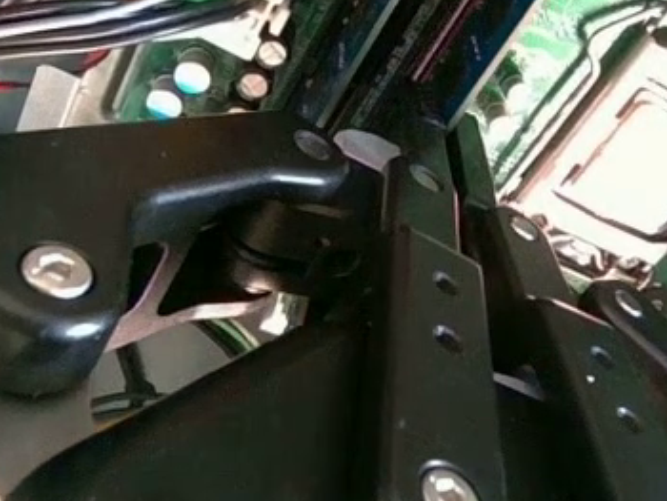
Which of point (94, 120) or point (241, 277) is the shorter distance from the camera?
Answer: point (241, 277)
i need the depth for point (214, 494)
[metres]
Answer: 0.068m
Guess how far point (641, 86) is from the lens. [metres]
Answer: 0.167m
Has point (635, 204) got more than 0.3m of space between it and the camera?
Answer: nope
What is the direct line distance between point (214, 494) and point (94, 120) in metres?
Answer: 0.142m
Taking depth into account, what's the distance between point (437, 18) and point (635, 204) in metres?
Answer: 0.074m
Point (437, 18) is it farther from camera than point (23, 349)?
Answer: yep
